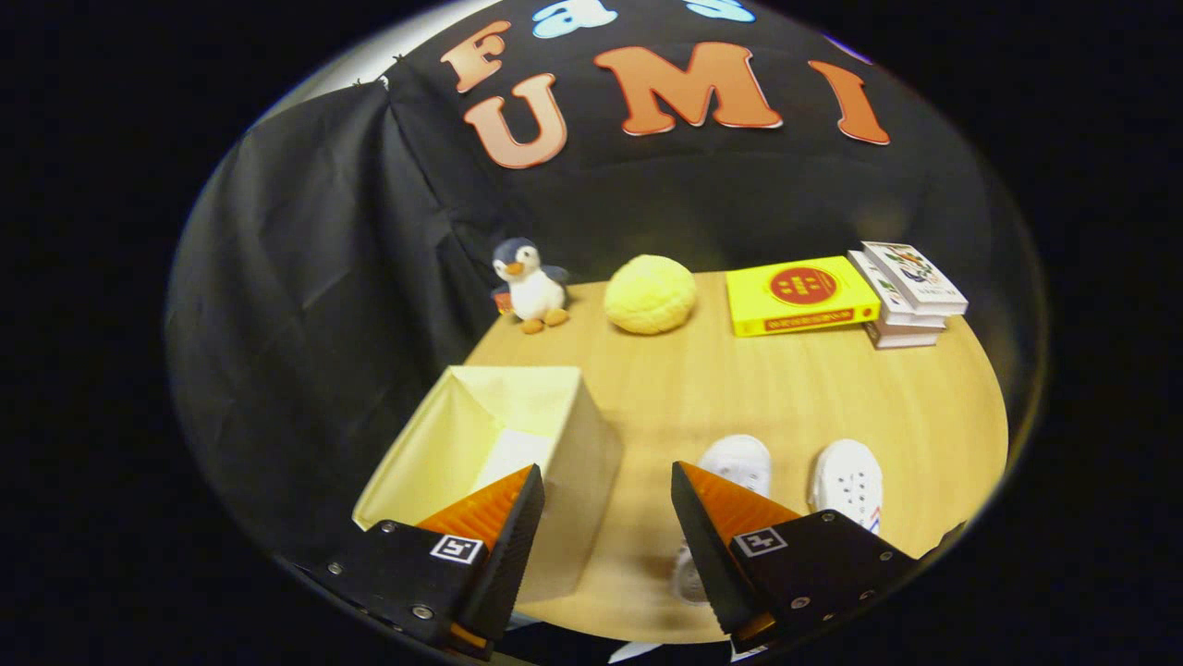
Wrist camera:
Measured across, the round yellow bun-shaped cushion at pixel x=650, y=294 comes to 15.6 cm.
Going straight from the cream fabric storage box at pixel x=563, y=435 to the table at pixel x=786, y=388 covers 30.9 cm.
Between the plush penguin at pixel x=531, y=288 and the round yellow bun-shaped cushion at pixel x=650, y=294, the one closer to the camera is the round yellow bun-shaped cushion.
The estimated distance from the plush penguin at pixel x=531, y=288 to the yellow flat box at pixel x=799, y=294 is 50.7 cm.
